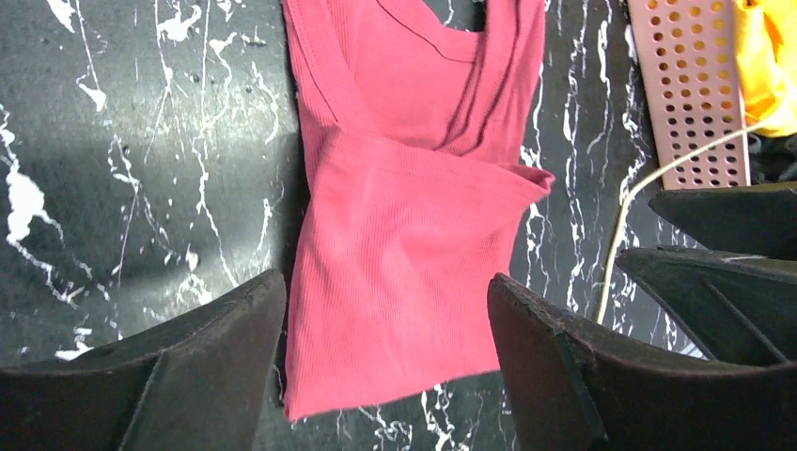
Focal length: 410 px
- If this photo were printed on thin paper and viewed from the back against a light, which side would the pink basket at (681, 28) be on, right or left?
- left
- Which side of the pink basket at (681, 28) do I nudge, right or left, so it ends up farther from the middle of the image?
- left
